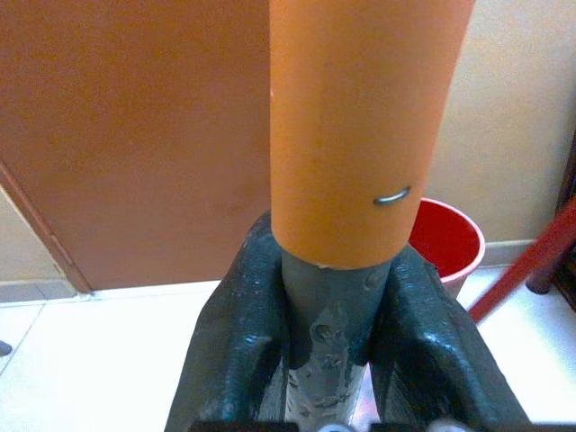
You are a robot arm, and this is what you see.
Input: What distance is pixel (x=539, y=28) from the camera at? Give it in cm. A rough figure will do.
Output: Maybe 68 cm.
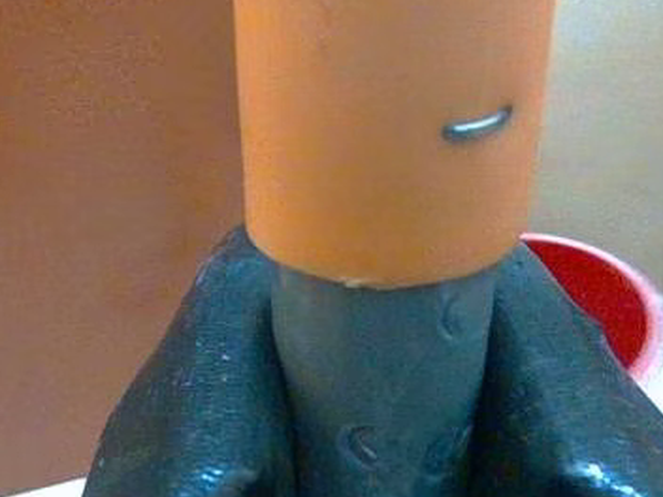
Input: What distance is pixel (x=475, y=479) from the camera at? Give it in cm. A rough figure will do.
Output: Maybe 7 cm.
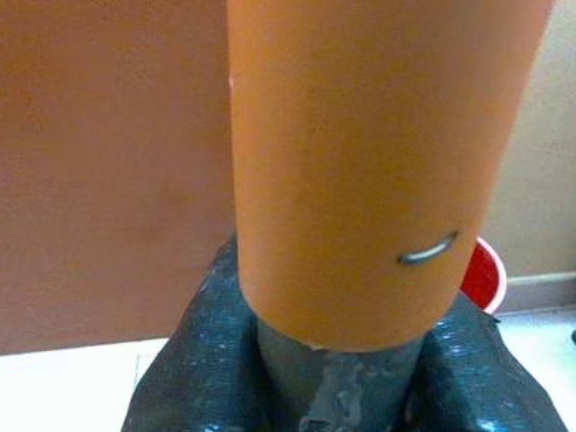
Input: What distance is pixel (x=33, y=381) from the camera at? Give it in cm. A rough figure will do.
Output: Maybe 96 cm.
